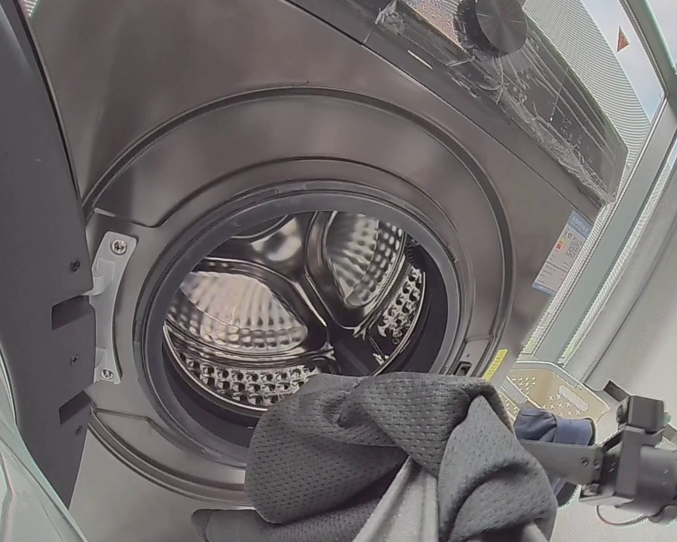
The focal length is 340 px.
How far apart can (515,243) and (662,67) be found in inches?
83.11

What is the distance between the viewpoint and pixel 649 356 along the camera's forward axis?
62.49 inches

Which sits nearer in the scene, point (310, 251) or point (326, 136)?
point (326, 136)

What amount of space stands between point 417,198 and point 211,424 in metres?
0.31

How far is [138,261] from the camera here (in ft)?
0.80

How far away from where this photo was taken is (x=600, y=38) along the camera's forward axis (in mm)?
1034

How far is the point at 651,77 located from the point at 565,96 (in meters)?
2.01

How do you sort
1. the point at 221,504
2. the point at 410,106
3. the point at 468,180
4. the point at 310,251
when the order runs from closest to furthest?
the point at 410,106 → the point at 468,180 → the point at 221,504 → the point at 310,251

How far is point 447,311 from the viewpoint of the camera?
0.35 m

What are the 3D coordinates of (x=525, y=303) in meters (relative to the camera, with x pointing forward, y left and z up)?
(0.379, -0.230, -0.041)

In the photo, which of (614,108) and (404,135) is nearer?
(404,135)

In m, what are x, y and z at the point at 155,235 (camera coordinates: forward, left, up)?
(0.242, 0.132, 0.025)

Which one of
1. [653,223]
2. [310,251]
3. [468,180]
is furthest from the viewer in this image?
[653,223]

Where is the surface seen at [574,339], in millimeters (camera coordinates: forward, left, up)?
(1865, -1537, -470)

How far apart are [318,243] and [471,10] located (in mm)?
428

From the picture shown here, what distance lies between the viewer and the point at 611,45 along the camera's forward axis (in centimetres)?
108.0

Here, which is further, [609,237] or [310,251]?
[609,237]

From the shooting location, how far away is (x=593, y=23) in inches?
39.04

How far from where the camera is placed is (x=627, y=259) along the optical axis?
5.294 feet

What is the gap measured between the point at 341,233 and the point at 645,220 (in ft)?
6.98

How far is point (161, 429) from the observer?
31.1 cm

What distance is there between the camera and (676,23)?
1.07 m

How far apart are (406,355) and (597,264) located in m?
1.91
